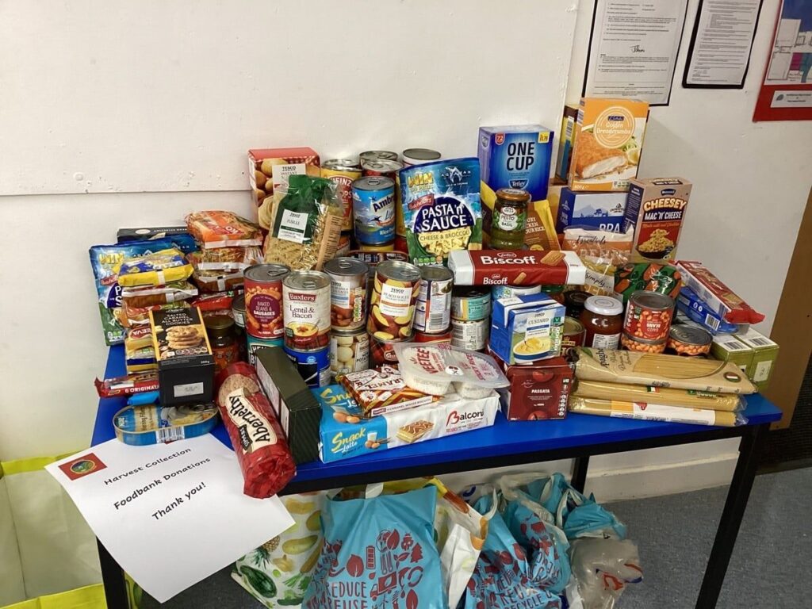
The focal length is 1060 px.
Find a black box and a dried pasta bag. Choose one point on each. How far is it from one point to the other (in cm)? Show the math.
Black box: at (291, 402), depth ~ 142.8 cm
Dried pasta bag: at (660, 371), depth ~ 159.2 cm
Offset across the image ~ 54.0 cm
Depth offset = 159.2 - 142.8 = 16.4 cm
Total distance = sqrt(offset across the image**2 + depth offset**2) = sqrt(54.0**2 + 16.4**2) = 56.4 cm
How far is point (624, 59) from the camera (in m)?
1.868
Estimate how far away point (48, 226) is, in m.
1.708
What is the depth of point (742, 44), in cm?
191.7
